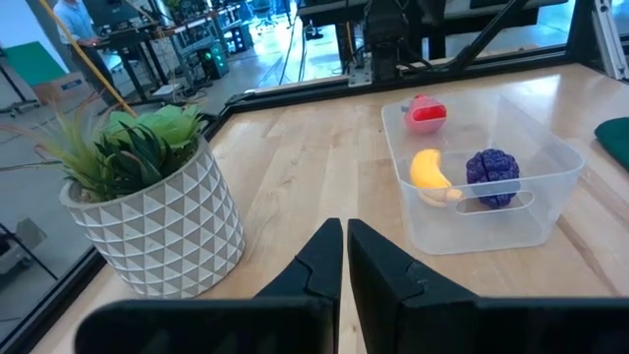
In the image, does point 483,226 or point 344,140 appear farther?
point 344,140

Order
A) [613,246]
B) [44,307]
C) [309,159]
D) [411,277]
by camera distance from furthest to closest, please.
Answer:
[309,159] > [44,307] > [613,246] > [411,277]

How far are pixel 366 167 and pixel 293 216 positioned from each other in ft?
0.434

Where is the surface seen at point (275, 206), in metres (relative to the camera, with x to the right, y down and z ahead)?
(-0.054, 0.034, 0.420)

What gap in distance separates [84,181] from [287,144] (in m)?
0.347

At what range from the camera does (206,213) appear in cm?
29.7

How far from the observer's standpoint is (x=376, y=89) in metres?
0.694

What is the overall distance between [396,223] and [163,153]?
0.793 feet

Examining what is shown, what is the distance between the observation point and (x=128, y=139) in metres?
0.257

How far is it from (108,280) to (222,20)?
15.789 feet

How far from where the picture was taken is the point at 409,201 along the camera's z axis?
277 mm

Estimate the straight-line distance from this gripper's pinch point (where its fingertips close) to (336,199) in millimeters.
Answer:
296

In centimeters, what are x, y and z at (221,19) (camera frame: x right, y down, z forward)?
(-132.9, -224.9, 440.6)

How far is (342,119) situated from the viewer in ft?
2.010

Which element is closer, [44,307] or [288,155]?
[44,307]

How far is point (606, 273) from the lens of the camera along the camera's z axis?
0.253 meters

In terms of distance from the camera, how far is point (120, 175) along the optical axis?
10.14 inches

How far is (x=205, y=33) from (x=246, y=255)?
15.177 ft

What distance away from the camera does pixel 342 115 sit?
627 millimetres

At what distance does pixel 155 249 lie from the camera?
0.276 m

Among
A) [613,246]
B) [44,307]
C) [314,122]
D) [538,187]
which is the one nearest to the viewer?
[538,187]

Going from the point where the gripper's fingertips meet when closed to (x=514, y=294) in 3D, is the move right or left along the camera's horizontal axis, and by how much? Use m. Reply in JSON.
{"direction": "right", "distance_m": 0.149}

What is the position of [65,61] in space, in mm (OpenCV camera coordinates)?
(-3902, -1845, 4878)

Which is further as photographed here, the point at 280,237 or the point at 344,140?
the point at 344,140

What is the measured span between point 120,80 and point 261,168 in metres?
4.406

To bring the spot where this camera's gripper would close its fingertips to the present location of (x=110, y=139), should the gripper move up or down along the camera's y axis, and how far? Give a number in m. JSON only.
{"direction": "up", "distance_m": 0.052}

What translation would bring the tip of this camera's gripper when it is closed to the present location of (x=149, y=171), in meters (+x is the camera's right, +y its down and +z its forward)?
(-0.142, -0.026, 0.141)
